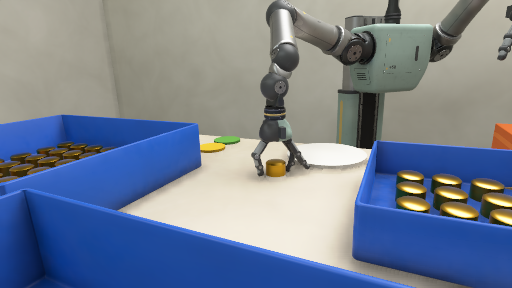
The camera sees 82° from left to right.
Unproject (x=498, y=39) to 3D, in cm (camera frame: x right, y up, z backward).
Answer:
(140.7, 60.6, -170.8)

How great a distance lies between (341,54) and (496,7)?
1.246 m

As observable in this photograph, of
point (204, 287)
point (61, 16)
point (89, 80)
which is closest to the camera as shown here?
point (204, 287)

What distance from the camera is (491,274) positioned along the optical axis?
1.278 feet

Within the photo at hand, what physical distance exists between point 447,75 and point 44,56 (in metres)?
3.092

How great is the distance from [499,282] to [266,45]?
85.38 inches

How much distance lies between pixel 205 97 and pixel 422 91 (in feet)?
5.677

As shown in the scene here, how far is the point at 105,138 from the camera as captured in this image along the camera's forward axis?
3.630 feet

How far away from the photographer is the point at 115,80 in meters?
3.132

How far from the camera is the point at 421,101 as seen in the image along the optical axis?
76.93 inches

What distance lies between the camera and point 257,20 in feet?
7.548

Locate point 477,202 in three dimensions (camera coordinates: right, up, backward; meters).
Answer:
(0.471, -0.124, -0.627)

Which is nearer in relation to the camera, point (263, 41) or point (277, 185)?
point (277, 185)

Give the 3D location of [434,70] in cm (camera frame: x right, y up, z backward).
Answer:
(114.0, 46.9, -188.0)

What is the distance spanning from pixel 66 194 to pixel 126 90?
2.814m

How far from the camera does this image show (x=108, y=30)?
2.999 meters

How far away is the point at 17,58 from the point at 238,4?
1.801 meters

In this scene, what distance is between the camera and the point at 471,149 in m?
0.697

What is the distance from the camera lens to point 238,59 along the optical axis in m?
2.453

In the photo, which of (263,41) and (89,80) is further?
(89,80)

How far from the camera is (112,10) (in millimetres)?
2911

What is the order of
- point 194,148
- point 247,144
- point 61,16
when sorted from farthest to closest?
point 61,16 > point 247,144 > point 194,148

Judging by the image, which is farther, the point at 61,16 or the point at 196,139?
the point at 61,16
